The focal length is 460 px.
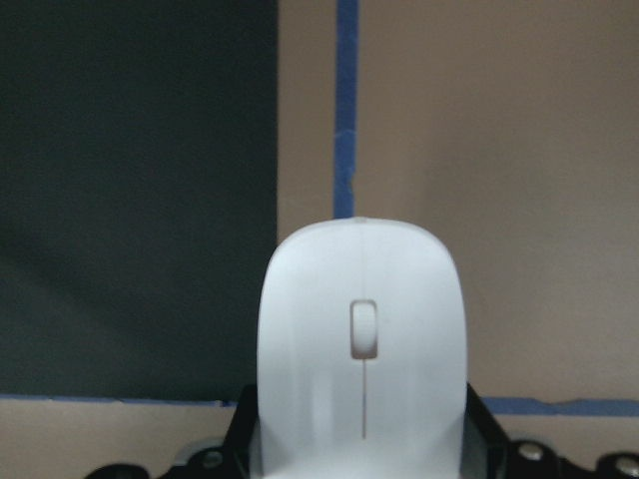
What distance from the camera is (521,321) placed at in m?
0.232

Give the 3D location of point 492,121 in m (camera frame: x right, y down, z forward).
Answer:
(0.077, -0.053, 0.212)

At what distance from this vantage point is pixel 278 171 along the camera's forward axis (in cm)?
21.7

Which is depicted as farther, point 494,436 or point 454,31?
point 454,31

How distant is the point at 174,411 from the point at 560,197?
0.222 m

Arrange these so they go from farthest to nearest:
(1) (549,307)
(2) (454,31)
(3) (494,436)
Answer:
(1) (549,307) > (2) (454,31) > (3) (494,436)

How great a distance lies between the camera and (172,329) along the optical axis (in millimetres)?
231

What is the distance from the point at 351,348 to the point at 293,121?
121 mm

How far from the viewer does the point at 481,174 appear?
0.217 metres

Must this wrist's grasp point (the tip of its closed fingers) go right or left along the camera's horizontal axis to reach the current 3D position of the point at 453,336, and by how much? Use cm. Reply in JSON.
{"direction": "right", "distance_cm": 2.6}

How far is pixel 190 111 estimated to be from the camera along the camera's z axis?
210mm

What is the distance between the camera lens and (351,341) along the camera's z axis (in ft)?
0.424

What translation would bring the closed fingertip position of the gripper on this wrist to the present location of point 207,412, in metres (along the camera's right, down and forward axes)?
(-0.073, 0.032, 0.082)

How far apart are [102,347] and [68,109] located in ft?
0.383

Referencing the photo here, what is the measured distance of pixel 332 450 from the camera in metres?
0.133

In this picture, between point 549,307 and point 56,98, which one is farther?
point 549,307

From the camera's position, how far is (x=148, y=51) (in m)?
0.205

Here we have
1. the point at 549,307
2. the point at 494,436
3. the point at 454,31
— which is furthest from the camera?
the point at 549,307

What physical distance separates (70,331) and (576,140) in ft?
0.861

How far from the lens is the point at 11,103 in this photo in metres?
0.209

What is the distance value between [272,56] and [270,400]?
148 mm

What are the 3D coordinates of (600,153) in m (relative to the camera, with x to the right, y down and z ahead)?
(0.129, -0.039, 0.215)

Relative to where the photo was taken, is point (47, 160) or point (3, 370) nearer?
point (47, 160)

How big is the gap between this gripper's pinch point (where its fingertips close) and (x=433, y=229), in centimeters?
9.9

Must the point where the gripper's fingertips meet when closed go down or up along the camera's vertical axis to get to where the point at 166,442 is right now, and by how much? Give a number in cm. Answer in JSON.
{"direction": "down", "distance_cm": 5.0}

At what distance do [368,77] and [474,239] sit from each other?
91 millimetres

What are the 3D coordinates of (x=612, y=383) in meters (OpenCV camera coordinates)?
(0.149, 0.077, 0.238)
